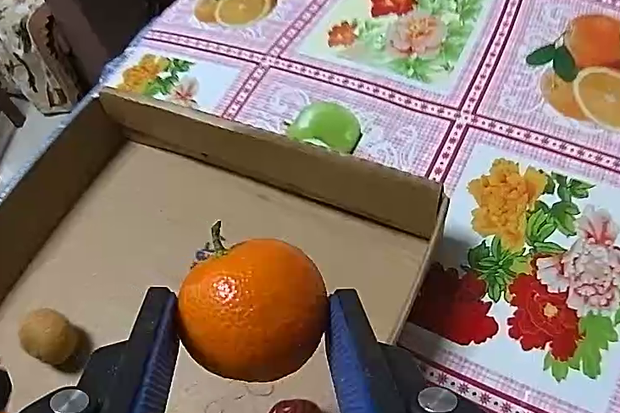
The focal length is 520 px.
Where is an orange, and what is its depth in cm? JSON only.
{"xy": [252, 308], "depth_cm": 11.1}
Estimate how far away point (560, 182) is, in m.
0.207
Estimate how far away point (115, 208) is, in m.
0.279
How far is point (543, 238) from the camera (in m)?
0.195
